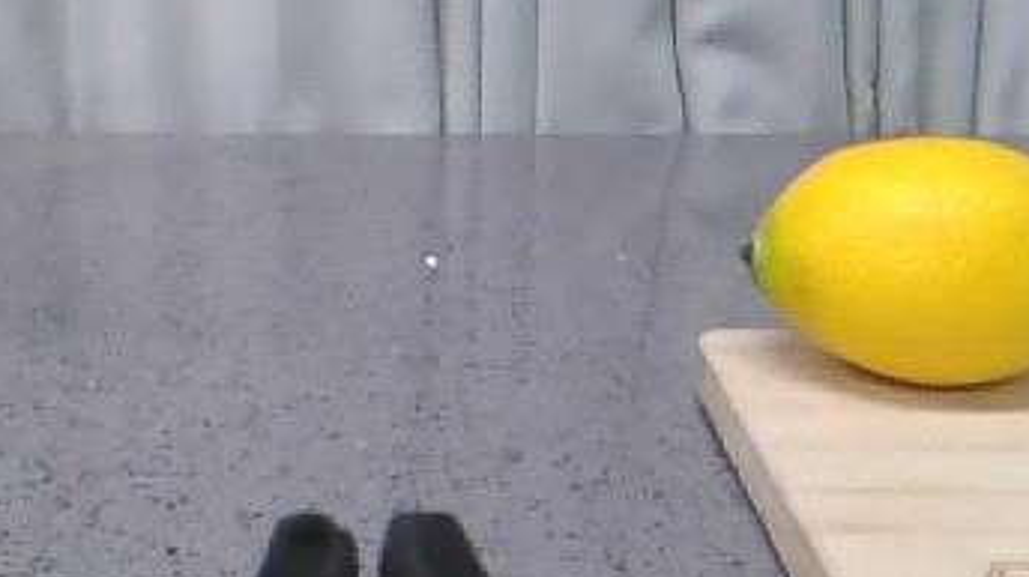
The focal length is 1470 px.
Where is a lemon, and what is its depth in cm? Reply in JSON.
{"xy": [928, 258], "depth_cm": 36.9}
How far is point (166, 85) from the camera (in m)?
0.759
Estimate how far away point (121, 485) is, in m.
0.383
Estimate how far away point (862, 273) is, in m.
0.375
